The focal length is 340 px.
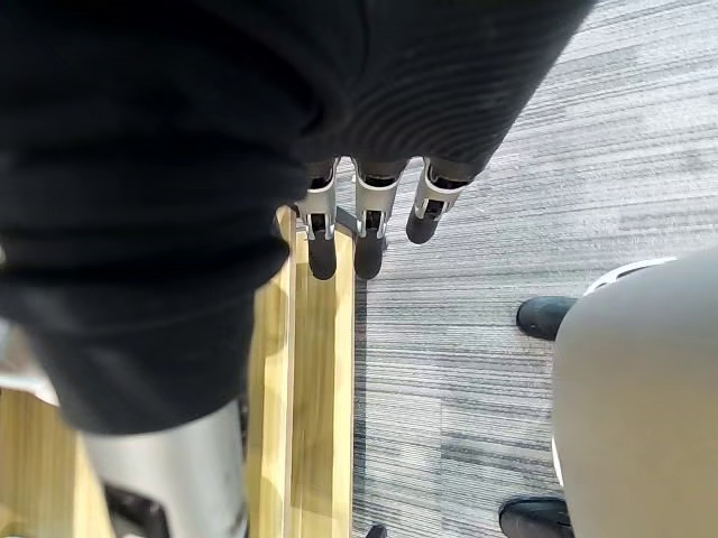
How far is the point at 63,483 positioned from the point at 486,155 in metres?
0.37

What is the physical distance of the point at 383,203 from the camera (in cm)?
14.3

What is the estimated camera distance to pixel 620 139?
0.46 m

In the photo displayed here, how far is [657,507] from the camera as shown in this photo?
0.382 feet

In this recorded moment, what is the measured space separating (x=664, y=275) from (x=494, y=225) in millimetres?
408

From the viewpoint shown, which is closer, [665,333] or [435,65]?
[435,65]

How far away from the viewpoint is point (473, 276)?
1.766 feet

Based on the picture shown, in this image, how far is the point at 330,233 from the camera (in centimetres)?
15.9

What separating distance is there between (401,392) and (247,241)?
57.2cm

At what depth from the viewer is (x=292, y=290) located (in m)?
0.41

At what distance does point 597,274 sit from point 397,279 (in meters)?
0.29

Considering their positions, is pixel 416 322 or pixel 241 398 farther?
pixel 416 322

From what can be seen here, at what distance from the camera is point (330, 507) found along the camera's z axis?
0.52 meters

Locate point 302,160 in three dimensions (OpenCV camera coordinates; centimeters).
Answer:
(-0.8, -2.2, 6.0)

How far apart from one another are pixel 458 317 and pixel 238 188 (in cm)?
53.8

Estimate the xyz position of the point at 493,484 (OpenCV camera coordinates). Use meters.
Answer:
(0.216, 0.305, 0.506)

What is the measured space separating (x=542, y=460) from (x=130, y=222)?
59.3cm

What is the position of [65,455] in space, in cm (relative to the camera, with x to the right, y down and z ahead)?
(-22.6, 13.8, 26.4)

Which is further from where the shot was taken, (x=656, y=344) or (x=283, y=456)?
(x=283, y=456)

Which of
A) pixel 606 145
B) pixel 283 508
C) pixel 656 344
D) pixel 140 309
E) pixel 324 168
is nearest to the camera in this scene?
pixel 140 309

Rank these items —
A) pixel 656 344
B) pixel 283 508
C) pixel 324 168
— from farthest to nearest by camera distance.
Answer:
pixel 283 508 → pixel 656 344 → pixel 324 168

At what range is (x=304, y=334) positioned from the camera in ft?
1.81

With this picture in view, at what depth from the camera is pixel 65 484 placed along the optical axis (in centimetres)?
26.2
